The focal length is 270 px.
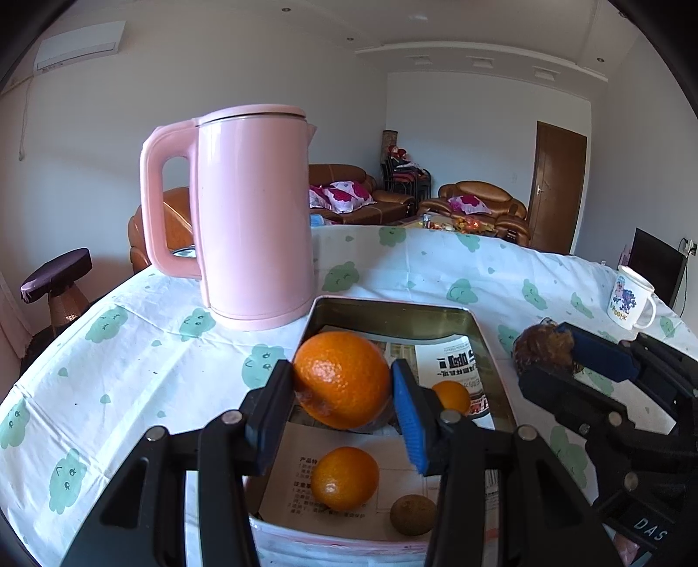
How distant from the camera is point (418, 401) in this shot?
0.09m

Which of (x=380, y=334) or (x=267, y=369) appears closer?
(x=267, y=369)

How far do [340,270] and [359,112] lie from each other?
4.11 m

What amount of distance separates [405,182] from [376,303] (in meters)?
4.00

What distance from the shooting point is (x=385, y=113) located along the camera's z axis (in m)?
3.88

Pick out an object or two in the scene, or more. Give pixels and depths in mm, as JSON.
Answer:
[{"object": "brown kiwi-like fruit", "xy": [412, 514], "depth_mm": 101}, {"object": "open metal tin", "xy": [392, 311], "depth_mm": 249}]

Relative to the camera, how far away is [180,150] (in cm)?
19.2

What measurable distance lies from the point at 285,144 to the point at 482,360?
0.26 metres

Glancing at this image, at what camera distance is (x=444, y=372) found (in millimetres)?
221

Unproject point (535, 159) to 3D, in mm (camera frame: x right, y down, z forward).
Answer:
(2954, -2125, 2854)

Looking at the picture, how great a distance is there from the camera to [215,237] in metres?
0.24

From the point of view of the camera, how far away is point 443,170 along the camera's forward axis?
377.3cm

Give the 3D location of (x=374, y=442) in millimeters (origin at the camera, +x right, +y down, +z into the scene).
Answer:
(22, 99, 164)

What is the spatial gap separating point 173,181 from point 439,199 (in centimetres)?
315.0

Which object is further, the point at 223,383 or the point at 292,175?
the point at 292,175

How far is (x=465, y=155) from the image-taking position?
11.368ft

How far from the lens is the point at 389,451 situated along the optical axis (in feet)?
0.52

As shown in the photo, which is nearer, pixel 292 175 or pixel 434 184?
pixel 292 175
